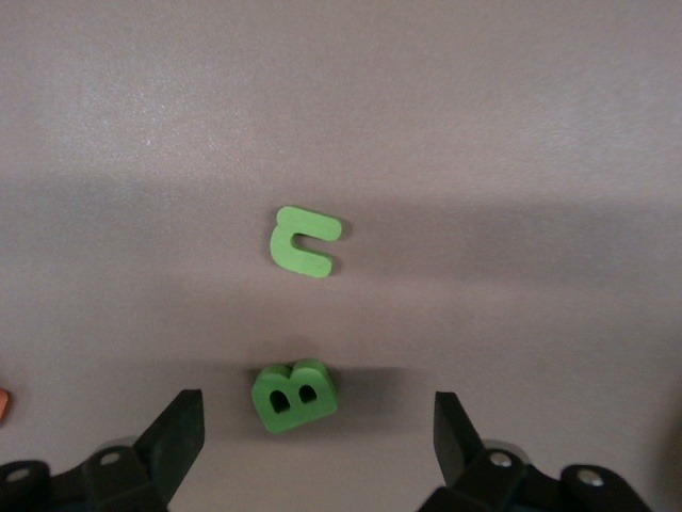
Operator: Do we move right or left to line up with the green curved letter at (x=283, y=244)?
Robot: For the green curved letter at (x=283, y=244), it's left.
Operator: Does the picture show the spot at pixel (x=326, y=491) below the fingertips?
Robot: Yes.
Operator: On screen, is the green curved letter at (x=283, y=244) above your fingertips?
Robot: Yes.
